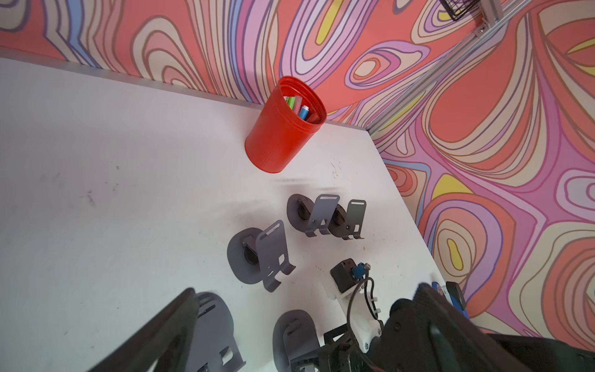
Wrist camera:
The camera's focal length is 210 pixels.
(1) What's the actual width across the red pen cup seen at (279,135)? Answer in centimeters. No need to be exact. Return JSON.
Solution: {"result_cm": 10}
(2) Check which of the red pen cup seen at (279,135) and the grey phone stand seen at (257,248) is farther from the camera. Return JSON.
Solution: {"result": "red pen cup"}
